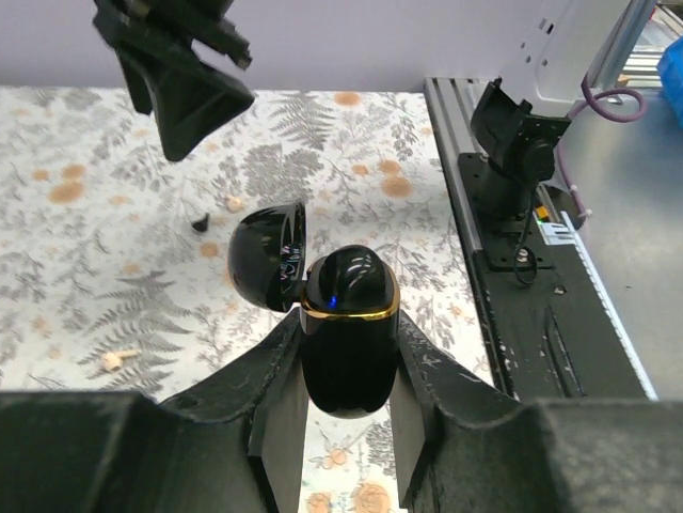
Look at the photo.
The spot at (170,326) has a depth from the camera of 442 mm.
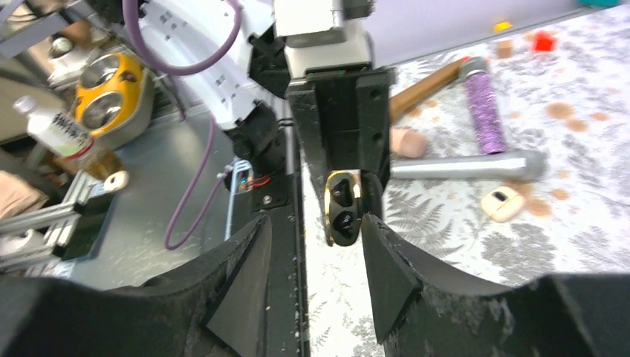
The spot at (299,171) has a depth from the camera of 626 mm.
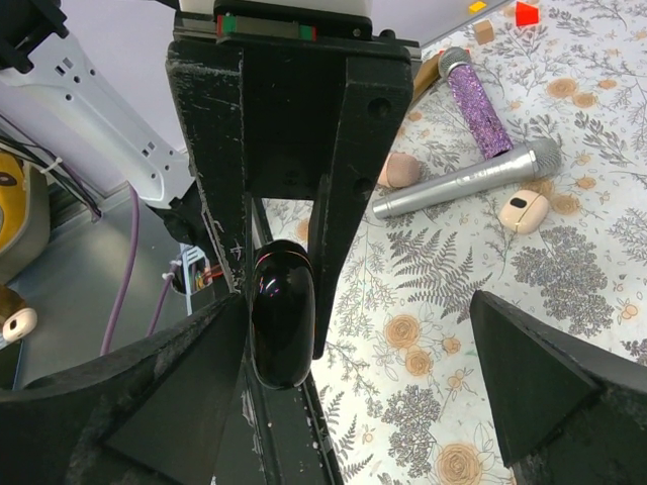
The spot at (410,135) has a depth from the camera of 649 mm.
